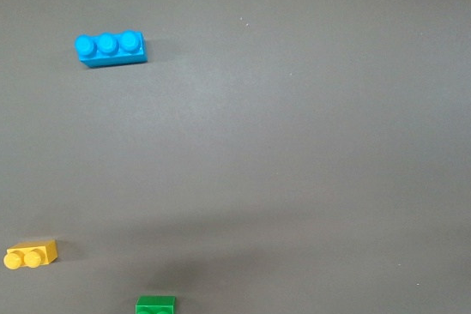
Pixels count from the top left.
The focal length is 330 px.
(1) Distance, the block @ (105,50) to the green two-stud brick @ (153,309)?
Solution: 40.1 centimetres.
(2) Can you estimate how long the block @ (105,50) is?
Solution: 9.5 centimetres.
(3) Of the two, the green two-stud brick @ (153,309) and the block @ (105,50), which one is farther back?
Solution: The green two-stud brick.
